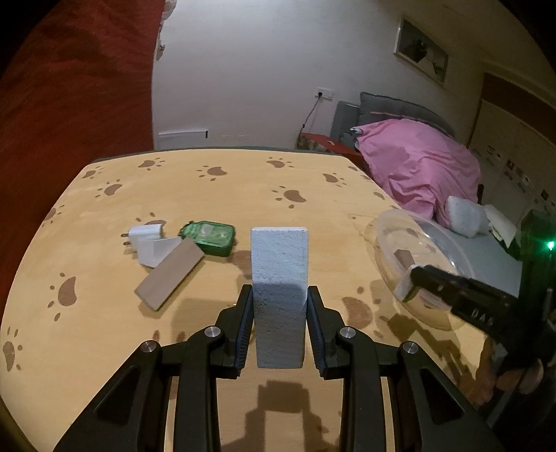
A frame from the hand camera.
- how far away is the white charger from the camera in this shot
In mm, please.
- 220 millimetres
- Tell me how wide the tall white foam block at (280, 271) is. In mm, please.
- 28 millimetres
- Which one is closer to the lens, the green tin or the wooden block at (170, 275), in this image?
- the wooden block
